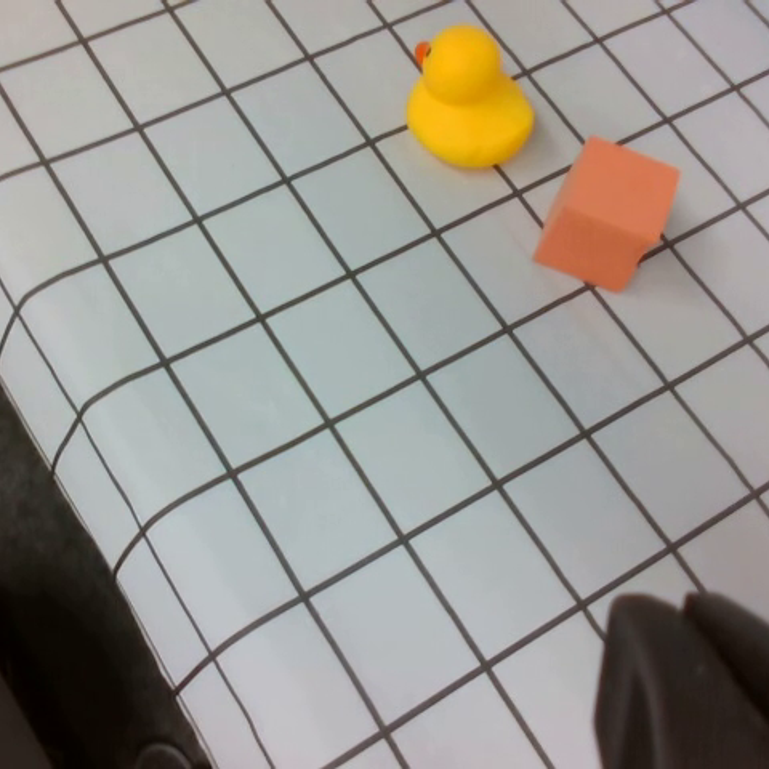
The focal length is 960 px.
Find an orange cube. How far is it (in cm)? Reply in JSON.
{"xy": [609, 209], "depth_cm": 35.2}
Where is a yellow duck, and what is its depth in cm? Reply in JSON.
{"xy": [468, 112], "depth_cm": 38.1}
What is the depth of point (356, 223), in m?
0.39
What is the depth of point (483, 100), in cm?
37.9
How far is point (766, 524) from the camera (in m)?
0.35
